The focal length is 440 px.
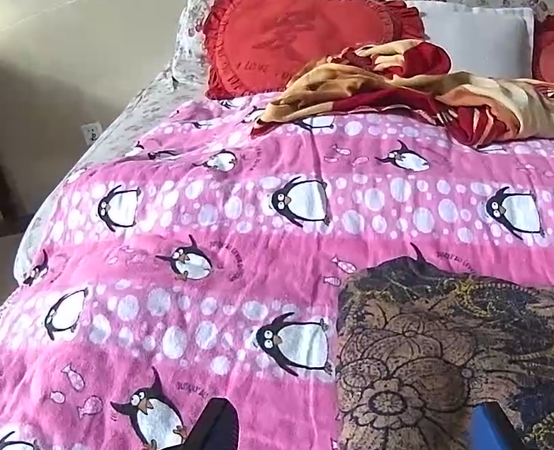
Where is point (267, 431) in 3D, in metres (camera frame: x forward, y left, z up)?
(0.237, 0.008, -0.120)

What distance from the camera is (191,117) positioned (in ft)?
2.220

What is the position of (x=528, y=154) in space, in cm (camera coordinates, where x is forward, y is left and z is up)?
(40.4, -25.9, 8.5)

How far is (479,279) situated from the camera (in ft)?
0.860

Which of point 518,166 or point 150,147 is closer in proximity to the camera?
point 518,166

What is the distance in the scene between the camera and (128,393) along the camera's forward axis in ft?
0.838

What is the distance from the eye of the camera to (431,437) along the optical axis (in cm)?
17.6

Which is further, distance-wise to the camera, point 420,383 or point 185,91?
point 185,91

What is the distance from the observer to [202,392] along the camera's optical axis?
0.261 m

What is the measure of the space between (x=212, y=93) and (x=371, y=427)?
0.770m

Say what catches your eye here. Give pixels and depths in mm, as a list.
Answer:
- white pillow (475,32): 770 mm
- pink penguin blanket (217,238): 371 mm
- crumpled red-gold cloth (429,89): 480 mm
- folded garment (500,366): 203 mm

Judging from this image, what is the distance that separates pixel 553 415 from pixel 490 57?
78.4cm

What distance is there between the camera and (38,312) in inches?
13.19

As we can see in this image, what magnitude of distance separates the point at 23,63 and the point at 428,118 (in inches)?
56.98

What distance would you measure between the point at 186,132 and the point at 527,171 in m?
0.448

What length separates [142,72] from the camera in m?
1.338

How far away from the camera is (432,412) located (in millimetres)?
184
